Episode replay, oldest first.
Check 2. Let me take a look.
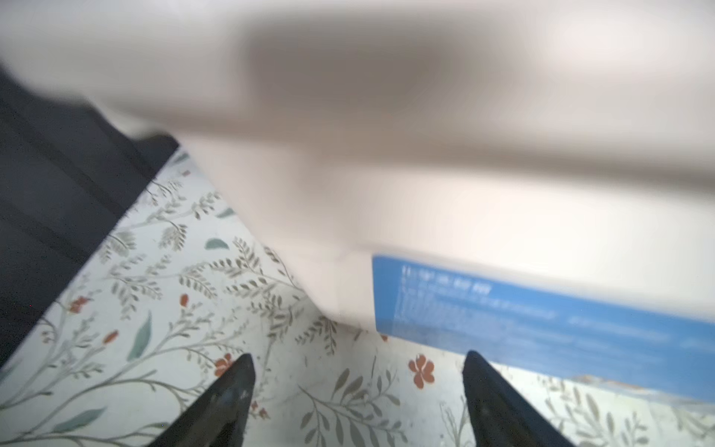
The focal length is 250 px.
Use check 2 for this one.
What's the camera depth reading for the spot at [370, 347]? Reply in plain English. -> 6.6 in, roughly.
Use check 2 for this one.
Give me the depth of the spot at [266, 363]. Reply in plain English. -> The spot at [266, 363] sits about 6.5 in away.
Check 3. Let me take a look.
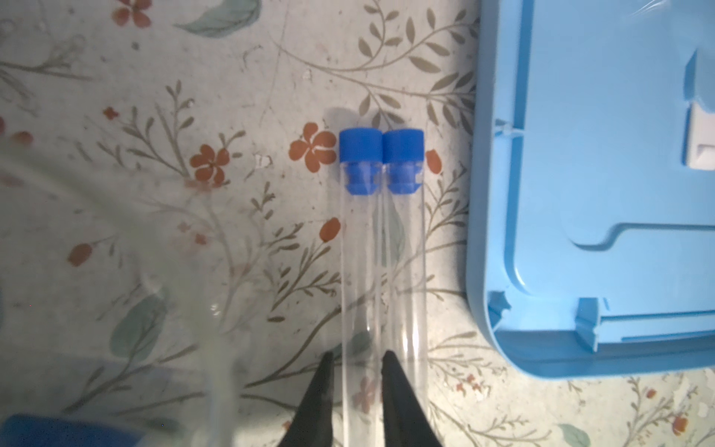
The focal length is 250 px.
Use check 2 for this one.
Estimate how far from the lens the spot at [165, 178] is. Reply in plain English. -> I'd estimate 10.9 in.
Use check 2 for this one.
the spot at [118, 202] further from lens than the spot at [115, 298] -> yes
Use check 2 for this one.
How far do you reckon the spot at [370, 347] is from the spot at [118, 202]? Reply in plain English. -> Around 12.7 in, point to point.
